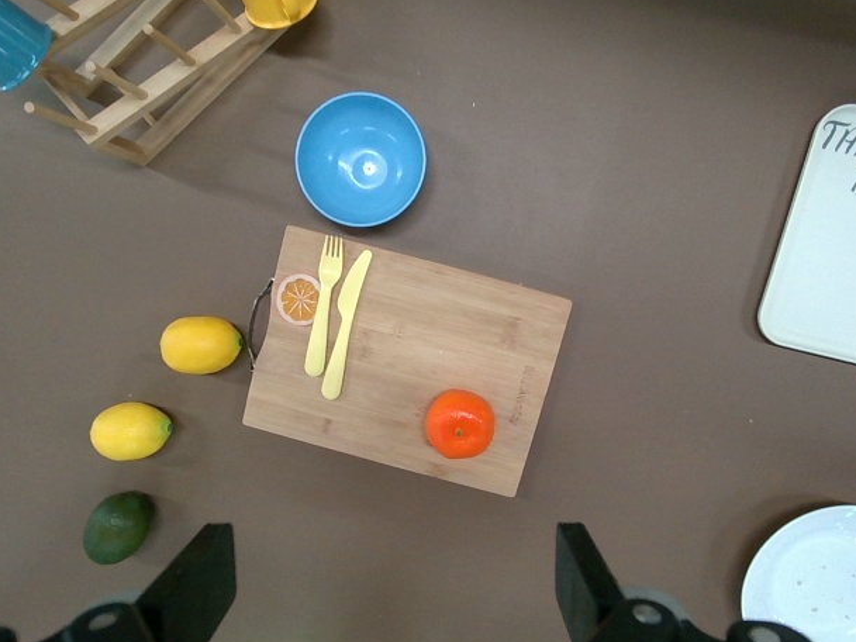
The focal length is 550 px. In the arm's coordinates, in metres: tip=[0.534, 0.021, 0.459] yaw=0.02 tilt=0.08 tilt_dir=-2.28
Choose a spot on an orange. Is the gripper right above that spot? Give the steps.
Orange: pixel (459, 421)
Where the gripper would land: (443, 324)
Error right in the picture ≈ 0.017 m
Error up in the picture ≈ -0.093 m
Picture right, in the arm's axes = (cos(yaw), sin(yaw)) = (cos(0.02), sin(0.02)) = (1.000, 0.020)
Picture up, in the arm's axes = (-sin(yaw), cos(yaw)) = (-0.020, 1.000)
Move = error right × picture right + error up × picture up = 0.017 × (1.000, 0.020) + (-0.093) × (-0.020, 1.000) = (0.019, -0.093) m
Goal = tip + move = (0.534, 0.021) + (0.019, -0.093) = (0.553, -0.072) m
Length of the move = √(0.019² + (-0.093)²) = 0.095 m
Lined up (within 0.02 m)? 0.095 ≥ 0.02, so no
